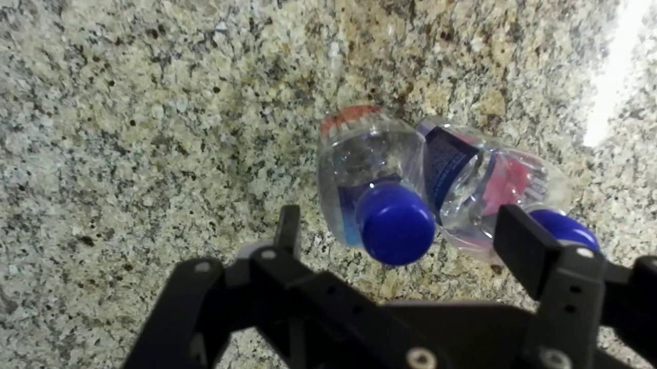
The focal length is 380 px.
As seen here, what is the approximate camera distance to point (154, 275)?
0.35 m

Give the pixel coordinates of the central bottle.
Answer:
[372, 151]

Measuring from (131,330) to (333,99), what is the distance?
29.9 centimetres

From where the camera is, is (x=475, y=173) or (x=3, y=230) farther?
(x=3, y=230)

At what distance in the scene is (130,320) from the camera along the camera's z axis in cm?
36.8

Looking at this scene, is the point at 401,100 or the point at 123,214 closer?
the point at 401,100

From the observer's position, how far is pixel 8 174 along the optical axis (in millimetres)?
317

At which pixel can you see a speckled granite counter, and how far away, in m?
[154, 154], 0.317 m

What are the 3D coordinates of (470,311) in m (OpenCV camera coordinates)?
(0.035, 0.032, 0.095)

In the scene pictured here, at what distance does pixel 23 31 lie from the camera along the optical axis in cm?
28.3

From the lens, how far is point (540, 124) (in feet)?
1.05

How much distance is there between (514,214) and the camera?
150mm

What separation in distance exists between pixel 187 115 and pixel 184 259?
0.13 meters

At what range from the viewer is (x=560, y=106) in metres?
0.32

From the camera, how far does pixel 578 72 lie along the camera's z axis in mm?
309

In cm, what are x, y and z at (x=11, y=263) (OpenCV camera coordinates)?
(-29.1, 7.2, 34.3)

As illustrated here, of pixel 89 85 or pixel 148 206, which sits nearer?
pixel 89 85

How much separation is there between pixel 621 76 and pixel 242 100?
1.028ft
